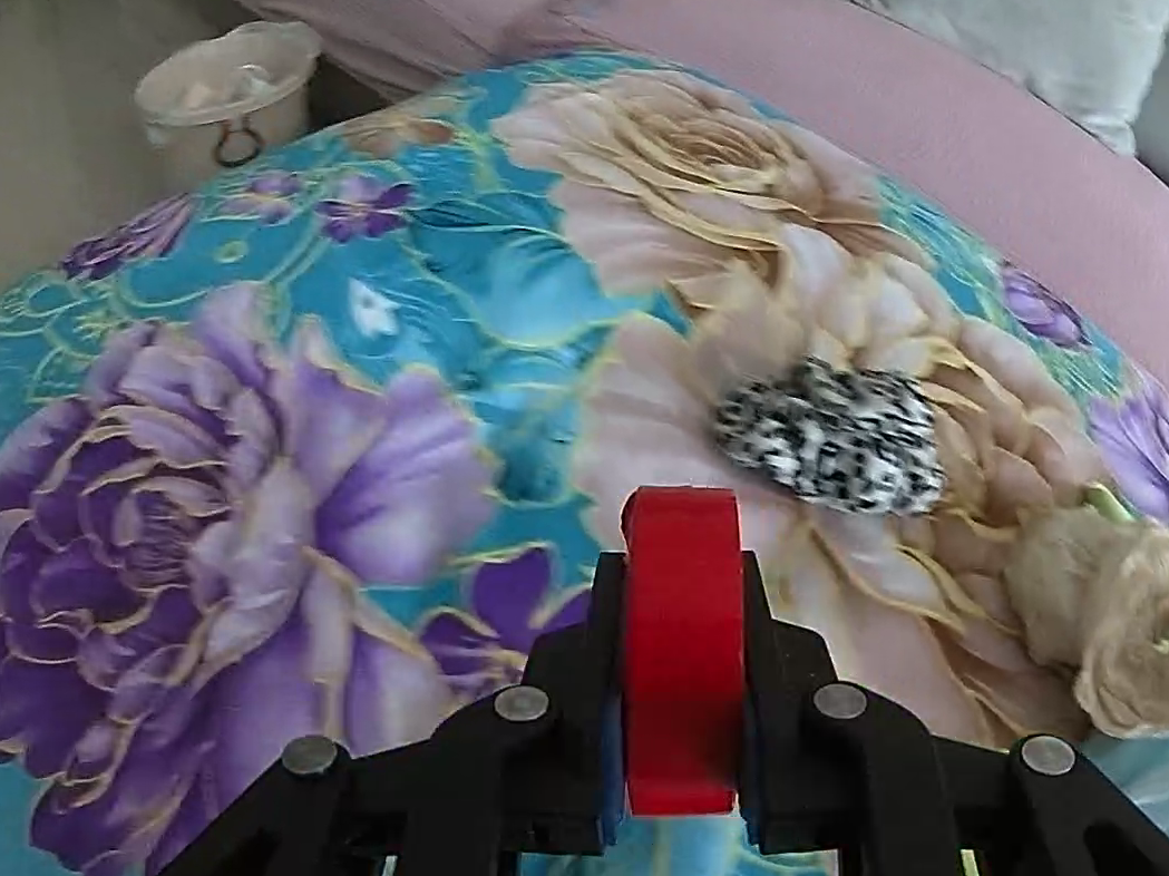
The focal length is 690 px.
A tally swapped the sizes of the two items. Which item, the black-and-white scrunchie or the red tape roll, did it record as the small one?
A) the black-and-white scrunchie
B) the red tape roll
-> A
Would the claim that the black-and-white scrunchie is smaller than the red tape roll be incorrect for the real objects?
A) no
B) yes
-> B
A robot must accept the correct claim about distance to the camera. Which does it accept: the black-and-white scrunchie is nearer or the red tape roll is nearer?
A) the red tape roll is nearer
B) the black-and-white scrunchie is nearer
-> A
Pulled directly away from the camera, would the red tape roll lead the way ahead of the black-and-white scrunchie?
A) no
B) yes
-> A
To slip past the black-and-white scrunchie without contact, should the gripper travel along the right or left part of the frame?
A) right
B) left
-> B
